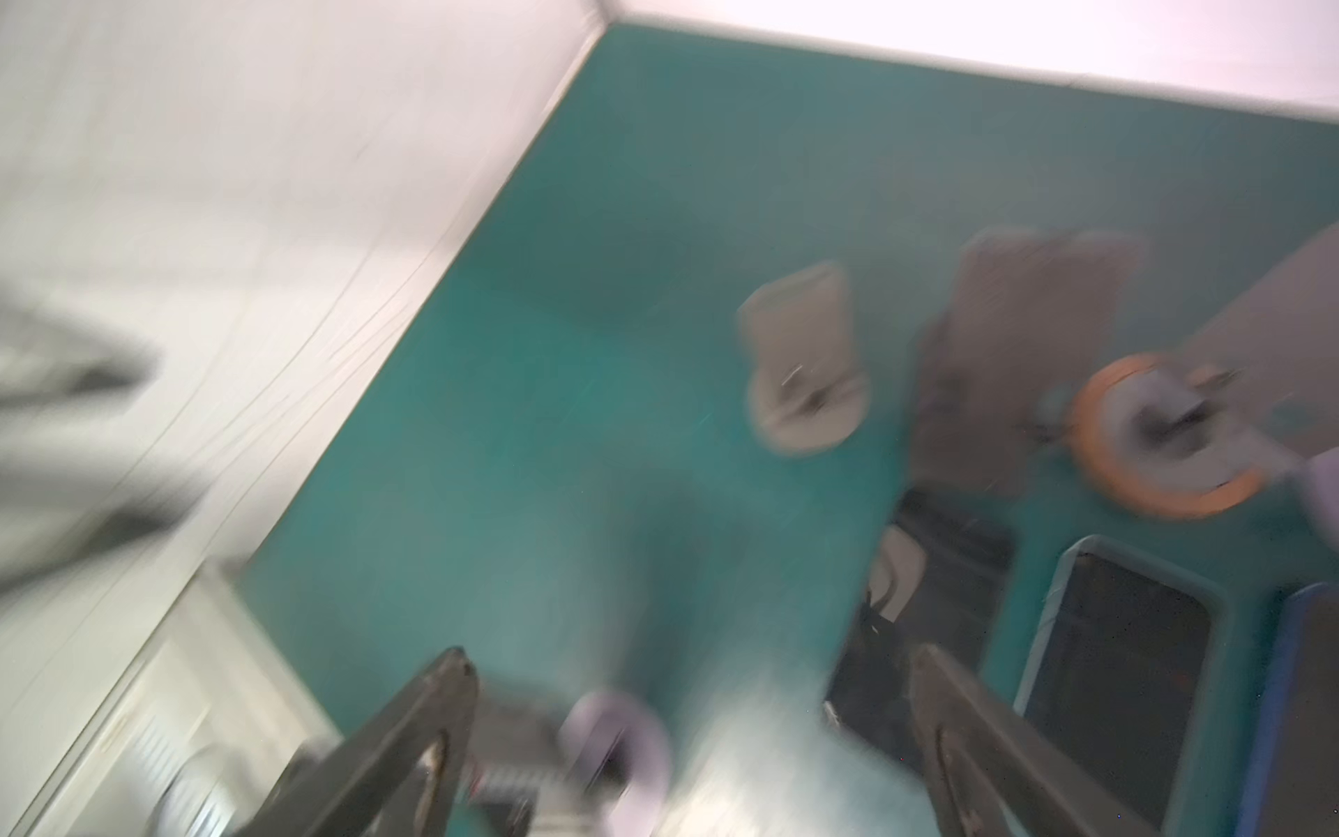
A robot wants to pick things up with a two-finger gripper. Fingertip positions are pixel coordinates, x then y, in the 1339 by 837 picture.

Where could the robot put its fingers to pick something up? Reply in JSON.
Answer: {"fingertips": [[934, 305], [1126, 322]]}

